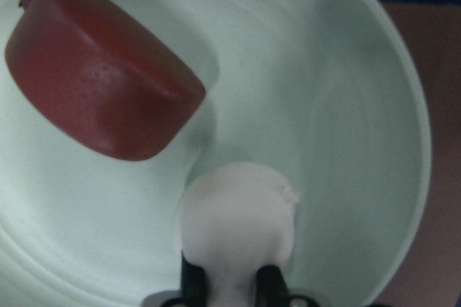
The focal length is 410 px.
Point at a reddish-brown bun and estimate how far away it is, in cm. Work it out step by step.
Pixel: (101, 85)
Edge pixels: (23, 15), (174, 136)
Span in pixels = √((174 − 23)² + (136 − 15)²) = 193 px
Physical span ≈ 5.8 cm
Depth = focal length × physical span ÷ span in pixels = 410 × 5.8 ÷ 193 = 12.3 cm
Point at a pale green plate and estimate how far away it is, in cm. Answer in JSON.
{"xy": [351, 92], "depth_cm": 13.9}
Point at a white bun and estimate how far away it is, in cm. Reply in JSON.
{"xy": [236, 225], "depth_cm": 13.9}
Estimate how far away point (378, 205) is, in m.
0.149
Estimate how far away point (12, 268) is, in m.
0.189
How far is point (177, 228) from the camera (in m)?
0.156
